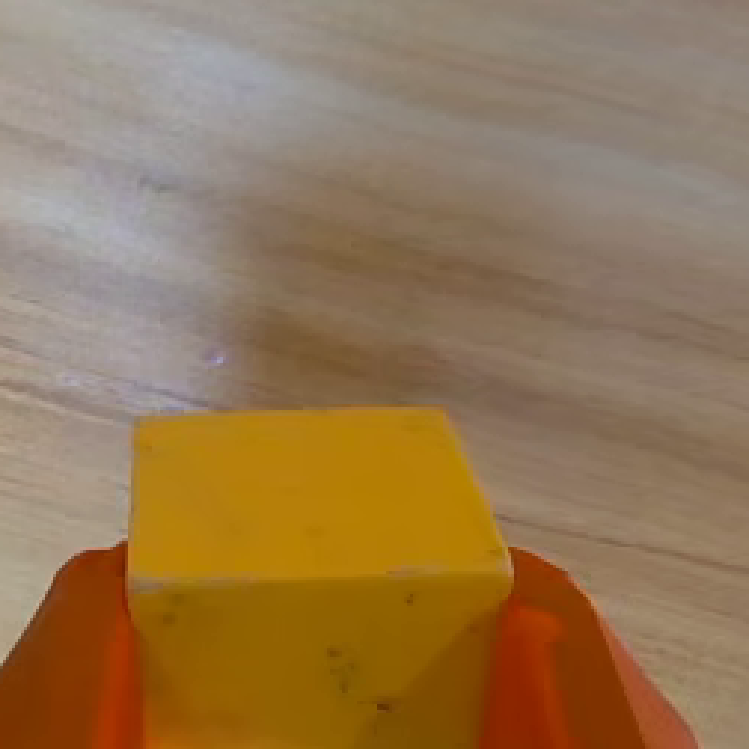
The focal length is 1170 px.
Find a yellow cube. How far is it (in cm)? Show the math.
Location: (313, 551)
Edge pixels: (136, 628), (495, 617)
Apparent span = √((495 − 136)² + (628 − 617)²) = 359 px
Actual span ≈ 3.8 cm
Distance from the camera = focal length × actual span / apparent span = 1170 × 3.8 / 359 = 12.4 cm
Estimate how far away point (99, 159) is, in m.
0.188
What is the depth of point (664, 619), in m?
0.218
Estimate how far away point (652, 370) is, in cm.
19.7
